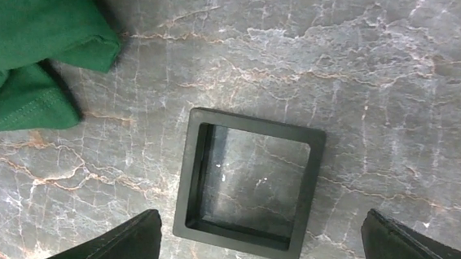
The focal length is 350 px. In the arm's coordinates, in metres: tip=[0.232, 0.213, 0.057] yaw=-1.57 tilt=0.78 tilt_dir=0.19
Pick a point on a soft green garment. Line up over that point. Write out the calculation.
Soft green garment: pixel (1, 24)
Where the gripper would land: (277, 195)
Offset right in the image ~ -0.131 m
Offset up in the image ~ 0.087 m
Image right, in the arm's axes = (cos(yaw), sin(yaw)) = (cos(-1.57), sin(-1.57)) = (0.001, -1.000)
Image up, in the arm's axes = (-sin(yaw), cos(yaw)) = (1.000, 0.001)
Move = offset right * image right + offset up * image up = -0.131 * (0.001, -1.000) + 0.087 * (1.000, 0.001) = (0.087, 0.131) m
New position = tip + move = (0.232, 0.213) + (0.087, 0.131) = (0.319, 0.344) m
Length of the move = sqrt(0.087**2 + 0.131**2) = 0.157 m
Lined up already (within 0.02 m)? 0.157 >= 0.02, so no
